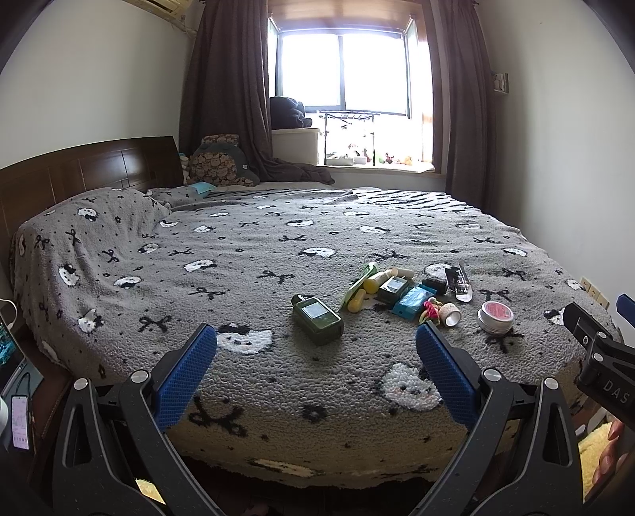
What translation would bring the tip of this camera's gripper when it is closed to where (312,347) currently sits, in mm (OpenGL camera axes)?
(-9, -96, -201)

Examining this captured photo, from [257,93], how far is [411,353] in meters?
1.85

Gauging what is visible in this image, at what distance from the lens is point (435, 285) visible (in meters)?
0.43

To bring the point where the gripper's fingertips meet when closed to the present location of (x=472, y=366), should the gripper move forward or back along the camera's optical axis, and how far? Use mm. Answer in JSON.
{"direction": "back", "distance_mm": 58}

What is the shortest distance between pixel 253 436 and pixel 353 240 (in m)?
0.56

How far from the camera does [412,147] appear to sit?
219.2 centimetres

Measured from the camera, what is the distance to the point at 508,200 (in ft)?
4.79

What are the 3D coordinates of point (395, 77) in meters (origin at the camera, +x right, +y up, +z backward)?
(0.827, 1.921, -2.034)

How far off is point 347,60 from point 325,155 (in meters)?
1.29

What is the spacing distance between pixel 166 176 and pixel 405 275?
167.0 centimetres

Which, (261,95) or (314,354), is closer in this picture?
(314,354)

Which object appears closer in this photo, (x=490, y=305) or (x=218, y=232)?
(x=490, y=305)

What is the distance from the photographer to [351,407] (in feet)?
0.80

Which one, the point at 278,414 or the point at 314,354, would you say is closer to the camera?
the point at 278,414

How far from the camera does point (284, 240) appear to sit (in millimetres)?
721

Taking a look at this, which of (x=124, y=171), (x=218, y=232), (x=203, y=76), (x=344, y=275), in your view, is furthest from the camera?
(x=203, y=76)

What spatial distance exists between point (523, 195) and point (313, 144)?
1.67 meters

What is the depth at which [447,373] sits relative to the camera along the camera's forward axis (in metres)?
0.08

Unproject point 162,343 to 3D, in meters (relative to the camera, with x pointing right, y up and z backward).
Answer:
(-0.255, -0.144, -0.324)

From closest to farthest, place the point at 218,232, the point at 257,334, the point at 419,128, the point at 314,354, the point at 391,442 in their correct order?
the point at 391,442, the point at 314,354, the point at 257,334, the point at 218,232, the point at 419,128

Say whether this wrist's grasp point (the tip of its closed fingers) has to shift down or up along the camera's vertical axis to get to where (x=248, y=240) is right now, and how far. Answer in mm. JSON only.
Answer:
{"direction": "up", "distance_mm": 80}

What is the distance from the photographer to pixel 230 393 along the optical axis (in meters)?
0.26

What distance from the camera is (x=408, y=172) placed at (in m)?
1.75

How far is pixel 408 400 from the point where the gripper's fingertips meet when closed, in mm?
210

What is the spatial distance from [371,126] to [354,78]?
2.540 ft

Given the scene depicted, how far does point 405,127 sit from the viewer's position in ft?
7.33

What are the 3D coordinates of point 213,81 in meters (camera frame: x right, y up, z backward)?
(-0.841, 1.394, -1.466)
